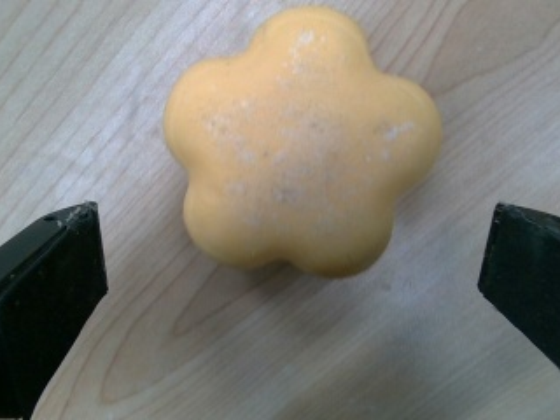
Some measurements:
Depth to the flower-shaped yellow soap @ (x=301, y=133), please. [centimetres] Write numbers in words.
Eight centimetres.
Is the breadth of the flower-shaped yellow soap @ (x=301, y=133) smaller than 10 centimetres? (yes/no)
Yes.
